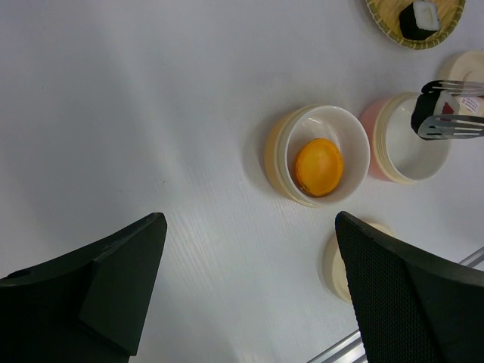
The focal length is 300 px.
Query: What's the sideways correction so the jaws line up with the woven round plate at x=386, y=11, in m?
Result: right: 0.177 m
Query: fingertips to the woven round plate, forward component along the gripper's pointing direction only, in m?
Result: approx. 0.331 m
